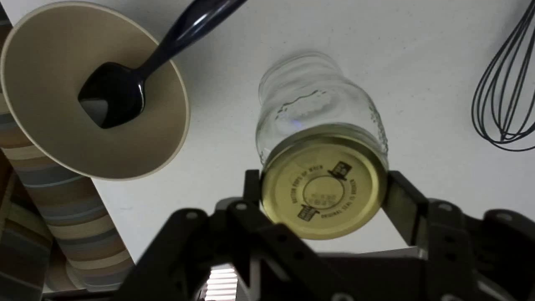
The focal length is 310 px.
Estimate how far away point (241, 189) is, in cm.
36.6
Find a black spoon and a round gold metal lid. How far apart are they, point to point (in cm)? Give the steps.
Black spoon: pixel (112, 93), depth ≈ 27.5 cm
Round gold metal lid: pixel (324, 178), depth ≈ 15.0 cm
Difference across the image ≈ 17.9 cm
Depth difference = 27.5 − 15.0 = 12.5 cm
Straight-line distance = √(difference across the image² + depth difference²) = √(17.9² + 12.5²) = 21.8 cm
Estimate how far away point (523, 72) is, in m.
0.296
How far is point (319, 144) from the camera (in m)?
0.143
